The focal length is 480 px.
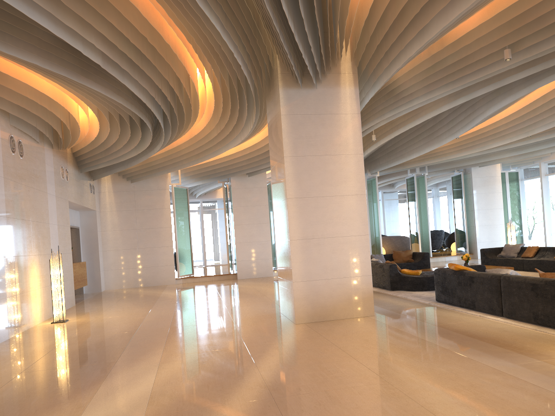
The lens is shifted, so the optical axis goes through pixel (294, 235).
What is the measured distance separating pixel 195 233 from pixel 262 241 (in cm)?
802

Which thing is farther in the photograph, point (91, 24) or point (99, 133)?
point (99, 133)

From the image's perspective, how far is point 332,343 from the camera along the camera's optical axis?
5688mm

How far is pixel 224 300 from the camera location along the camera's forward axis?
10.7m

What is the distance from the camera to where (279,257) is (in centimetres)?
811

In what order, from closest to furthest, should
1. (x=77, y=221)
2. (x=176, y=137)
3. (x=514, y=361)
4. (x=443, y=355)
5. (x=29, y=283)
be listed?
(x=514, y=361)
(x=443, y=355)
(x=29, y=283)
(x=176, y=137)
(x=77, y=221)

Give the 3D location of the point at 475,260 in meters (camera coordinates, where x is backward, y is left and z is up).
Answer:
(-17.56, -6.63, -0.92)

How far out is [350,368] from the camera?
460 cm

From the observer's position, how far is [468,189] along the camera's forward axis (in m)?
18.8

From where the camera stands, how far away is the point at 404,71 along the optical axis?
8086 mm

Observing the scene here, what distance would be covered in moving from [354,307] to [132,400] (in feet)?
13.1

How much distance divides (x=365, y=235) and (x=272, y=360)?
2967mm

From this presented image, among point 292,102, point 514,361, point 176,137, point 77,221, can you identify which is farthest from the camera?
point 77,221

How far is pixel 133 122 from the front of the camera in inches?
424

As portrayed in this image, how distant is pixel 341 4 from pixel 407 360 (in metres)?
4.76

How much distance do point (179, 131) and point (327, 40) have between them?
4521mm

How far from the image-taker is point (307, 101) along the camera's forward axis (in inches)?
285

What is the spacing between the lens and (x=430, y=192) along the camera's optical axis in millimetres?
26423

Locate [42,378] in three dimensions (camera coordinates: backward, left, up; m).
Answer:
(-5.00, 2.62, -1.49)

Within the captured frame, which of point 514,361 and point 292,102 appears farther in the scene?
point 292,102

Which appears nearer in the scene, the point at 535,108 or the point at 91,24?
the point at 91,24

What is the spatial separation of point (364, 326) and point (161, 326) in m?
3.33

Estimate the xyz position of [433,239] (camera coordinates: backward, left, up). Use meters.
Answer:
(-21.68, -6.30, -0.18)
